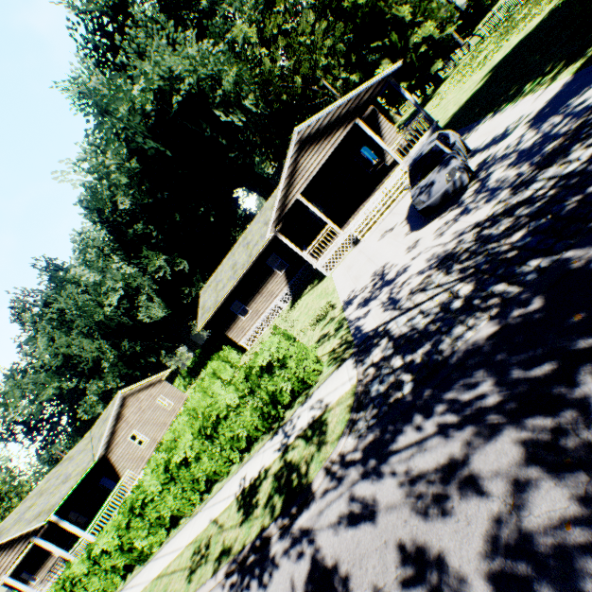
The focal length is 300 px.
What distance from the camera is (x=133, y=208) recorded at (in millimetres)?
35642

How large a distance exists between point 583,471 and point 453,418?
1.71 metres

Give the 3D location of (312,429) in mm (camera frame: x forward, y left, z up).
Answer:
(7839, -433, -3482)

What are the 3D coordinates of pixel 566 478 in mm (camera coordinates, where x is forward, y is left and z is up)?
(3060, -2754, -1861)

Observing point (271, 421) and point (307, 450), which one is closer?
point (307, 450)

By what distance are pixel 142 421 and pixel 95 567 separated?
51.7 ft

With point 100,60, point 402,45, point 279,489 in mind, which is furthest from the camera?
point 100,60

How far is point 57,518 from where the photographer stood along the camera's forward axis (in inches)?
730

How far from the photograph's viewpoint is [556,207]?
5705mm

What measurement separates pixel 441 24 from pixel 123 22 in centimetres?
3766

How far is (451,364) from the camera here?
212 inches

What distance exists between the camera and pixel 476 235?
755cm

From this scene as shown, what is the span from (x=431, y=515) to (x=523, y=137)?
1035 centimetres

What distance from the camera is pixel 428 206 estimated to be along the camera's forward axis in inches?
403

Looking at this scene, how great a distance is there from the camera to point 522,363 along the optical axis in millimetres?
4281

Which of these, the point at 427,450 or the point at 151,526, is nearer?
the point at 427,450

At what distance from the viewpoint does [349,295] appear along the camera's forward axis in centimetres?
1294

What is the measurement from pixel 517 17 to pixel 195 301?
137 ft

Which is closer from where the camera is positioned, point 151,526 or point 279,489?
point 279,489

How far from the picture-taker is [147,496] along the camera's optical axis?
11.4 m

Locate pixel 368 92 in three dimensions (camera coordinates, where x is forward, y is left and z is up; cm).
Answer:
(1603, -382, 1074)

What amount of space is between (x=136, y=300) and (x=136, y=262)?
2326cm

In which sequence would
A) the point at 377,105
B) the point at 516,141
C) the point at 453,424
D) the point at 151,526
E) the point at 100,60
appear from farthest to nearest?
the point at 377,105
the point at 100,60
the point at 151,526
the point at 516,141
the point at 453,424
